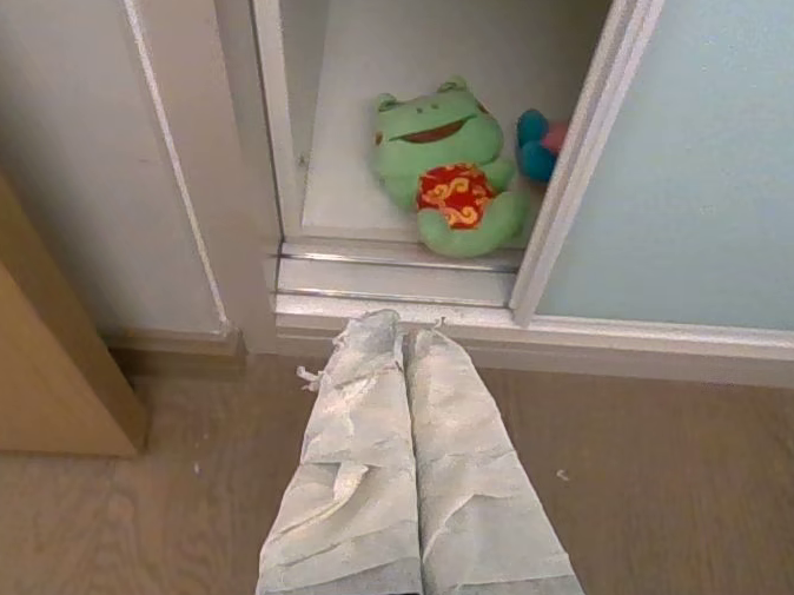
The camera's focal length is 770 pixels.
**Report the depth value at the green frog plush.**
71.8cm

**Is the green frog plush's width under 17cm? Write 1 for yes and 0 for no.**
1

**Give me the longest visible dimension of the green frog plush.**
16.8cm

